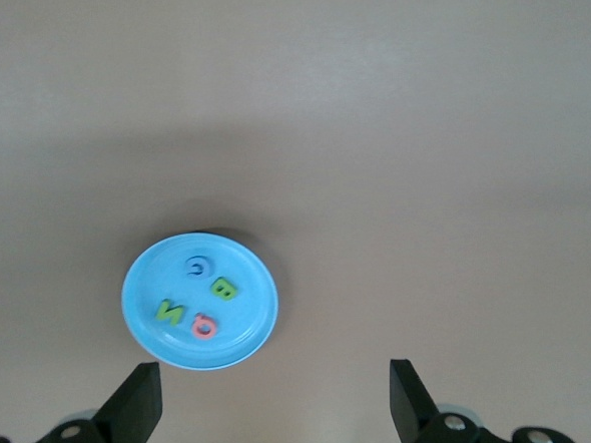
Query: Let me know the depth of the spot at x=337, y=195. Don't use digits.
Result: forty-nine centimetres
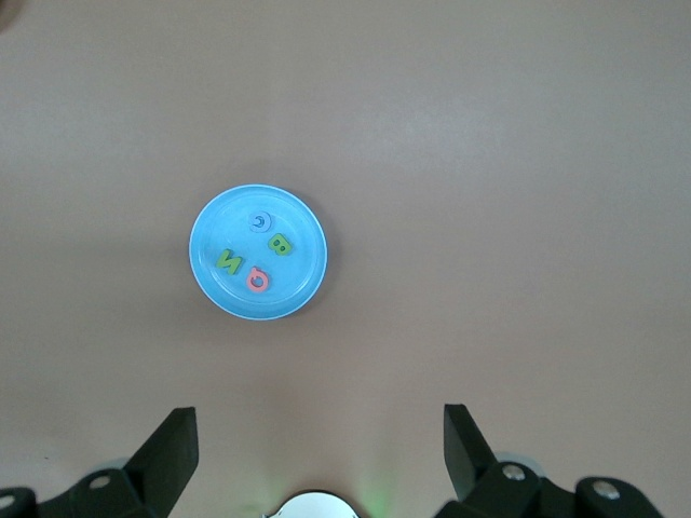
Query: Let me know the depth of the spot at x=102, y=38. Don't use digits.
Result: fifty-seven centimetres
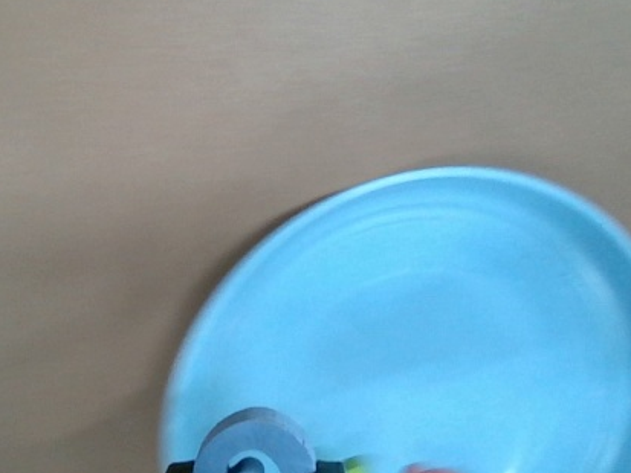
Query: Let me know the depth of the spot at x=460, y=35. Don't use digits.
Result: twenty-two centimetres
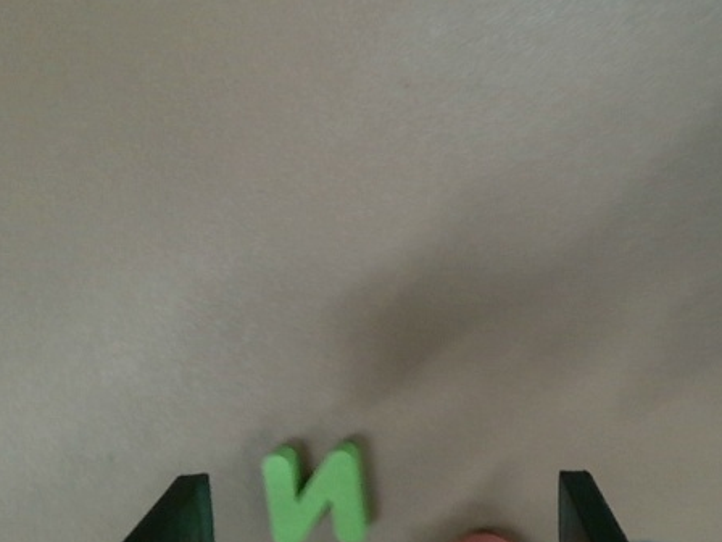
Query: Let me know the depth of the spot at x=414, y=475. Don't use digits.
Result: twenty centimetres
